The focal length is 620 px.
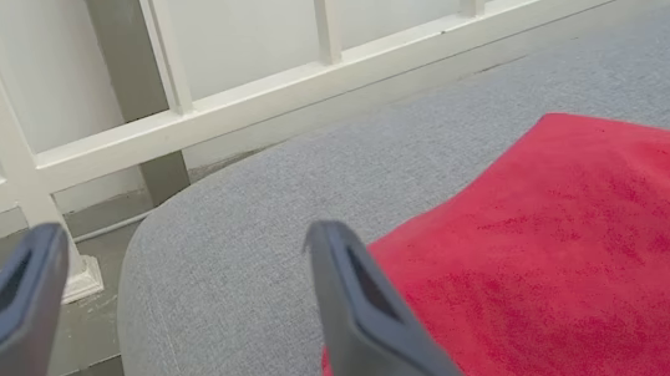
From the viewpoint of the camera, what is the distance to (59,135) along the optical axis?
2.859ft

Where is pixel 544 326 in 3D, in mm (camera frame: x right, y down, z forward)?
(55, 38, 185)

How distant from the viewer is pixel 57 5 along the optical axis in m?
0.794

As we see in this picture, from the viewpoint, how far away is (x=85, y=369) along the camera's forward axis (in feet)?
2.044

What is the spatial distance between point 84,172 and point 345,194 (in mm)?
409

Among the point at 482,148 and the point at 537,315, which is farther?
the point at 482,148

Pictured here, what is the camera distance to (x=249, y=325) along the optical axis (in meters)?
0.304

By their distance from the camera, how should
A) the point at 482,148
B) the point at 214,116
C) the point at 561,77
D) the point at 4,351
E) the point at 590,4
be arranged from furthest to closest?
1. the point at 590,4
2. the point at 214,116
3. the point at 561,77
4. the point at 482,148
5. the point at 4,351

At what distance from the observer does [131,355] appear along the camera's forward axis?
14.18 inches

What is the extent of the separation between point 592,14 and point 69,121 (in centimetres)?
73.3

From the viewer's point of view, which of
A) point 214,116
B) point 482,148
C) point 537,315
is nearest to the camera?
point 537,315

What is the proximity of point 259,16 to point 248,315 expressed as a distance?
704mm

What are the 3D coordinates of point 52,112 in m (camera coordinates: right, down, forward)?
(-0.420, -0.116, 0.856)

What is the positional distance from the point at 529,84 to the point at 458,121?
0.191 ft

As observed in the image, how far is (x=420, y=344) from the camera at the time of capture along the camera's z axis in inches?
3.37

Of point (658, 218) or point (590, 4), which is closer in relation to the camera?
point (658, 218)

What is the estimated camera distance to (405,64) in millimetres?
790

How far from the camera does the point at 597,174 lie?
0.676 ft

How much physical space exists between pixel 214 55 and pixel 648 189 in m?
0.798

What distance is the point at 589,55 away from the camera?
45.1cm

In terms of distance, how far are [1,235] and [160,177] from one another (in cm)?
26.7

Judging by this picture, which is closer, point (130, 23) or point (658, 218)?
point (658, 218)

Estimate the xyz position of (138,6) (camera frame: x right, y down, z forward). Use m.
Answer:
(-0.258, -0.246, 0.787)
